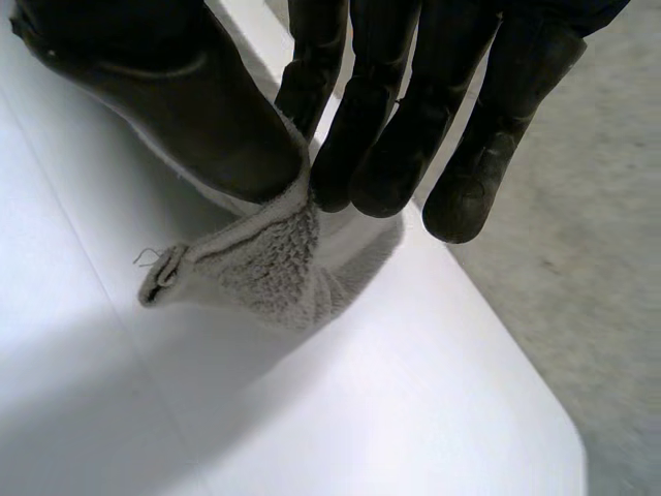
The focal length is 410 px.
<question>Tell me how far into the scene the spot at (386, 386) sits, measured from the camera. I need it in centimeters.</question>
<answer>Around 33.2 centimeters.</answer>
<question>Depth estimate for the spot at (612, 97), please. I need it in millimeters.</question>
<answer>Around 525 millimeters.</answer>
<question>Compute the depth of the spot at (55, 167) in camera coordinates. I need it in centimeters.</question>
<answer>Around 23.9 centimeters.</answer>
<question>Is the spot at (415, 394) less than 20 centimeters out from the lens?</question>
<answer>No.</answer>
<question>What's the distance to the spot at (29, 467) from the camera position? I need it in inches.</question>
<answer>Around 6.1 inches.</answer>
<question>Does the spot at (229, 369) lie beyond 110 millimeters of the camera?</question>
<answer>Yes.</answer>
